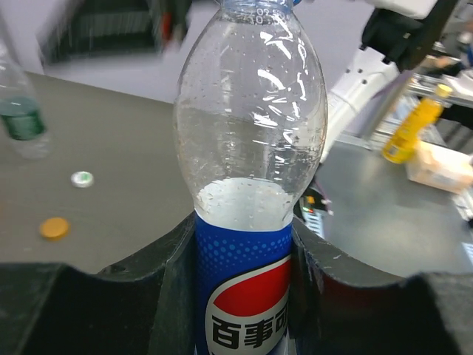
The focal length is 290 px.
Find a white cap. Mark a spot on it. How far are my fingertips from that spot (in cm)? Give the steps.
Where the fingertips would meet: at (242, 215), depth ~ 14.9 cm
White cap: at (83, 179), depth ~ 55.3 cm
Forward = object depth - fingertip depth = 55.3 - 14.9 = 40.4 cm
Right of the fingertips ~ -30.4 cm
Down from the fingertips ~ -1.7 cm
Distance = sqrt(forward**2 + right**2 + down**2) = sqrt(40.4**2 + (-30.4)**2 + (-1.7)**2) = 50.6 cm
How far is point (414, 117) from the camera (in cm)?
72.0
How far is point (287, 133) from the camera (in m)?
0.090
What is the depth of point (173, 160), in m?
0.650
